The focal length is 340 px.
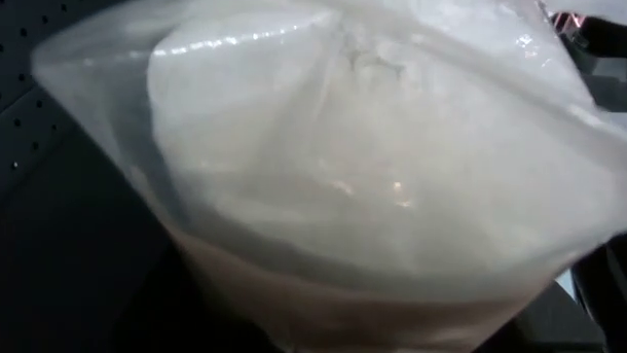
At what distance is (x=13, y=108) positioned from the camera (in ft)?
0.814

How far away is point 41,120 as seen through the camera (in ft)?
0.879

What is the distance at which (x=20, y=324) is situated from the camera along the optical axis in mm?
207

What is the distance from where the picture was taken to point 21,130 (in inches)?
10.04

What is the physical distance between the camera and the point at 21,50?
0.250 m

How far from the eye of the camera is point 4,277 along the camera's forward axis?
0.733ft
